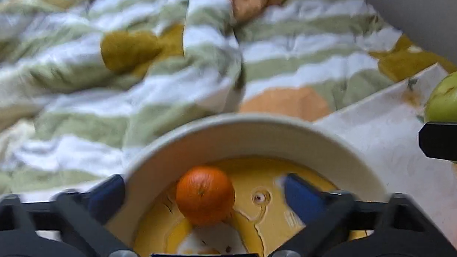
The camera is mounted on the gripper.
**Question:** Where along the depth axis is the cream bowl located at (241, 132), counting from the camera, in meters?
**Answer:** 0.183 meters.

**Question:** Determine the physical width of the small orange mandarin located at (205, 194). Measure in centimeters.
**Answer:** 3.5 centimeters.

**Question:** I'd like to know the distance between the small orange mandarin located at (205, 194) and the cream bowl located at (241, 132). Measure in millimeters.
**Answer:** 52 millimeters.

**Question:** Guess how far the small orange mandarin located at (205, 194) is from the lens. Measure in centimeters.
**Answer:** 15.1 centimeters.

